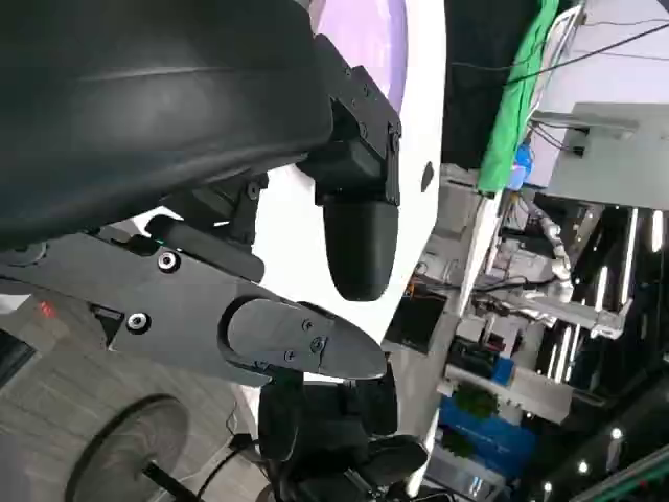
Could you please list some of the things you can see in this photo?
In view are black gripper fingers, a white table, part of a purple object, a green cloth-like item, cables and a white robotic arm in the background.
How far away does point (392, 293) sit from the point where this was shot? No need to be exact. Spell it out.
Twenty-nine inches.
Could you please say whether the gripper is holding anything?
The gripper does not appear to be holding anything, as nothing can be seen between its fingers.
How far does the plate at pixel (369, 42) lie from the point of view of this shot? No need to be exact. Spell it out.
Fifteen inches.
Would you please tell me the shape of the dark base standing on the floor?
The dark base on the floor is round and flat, like a disc.
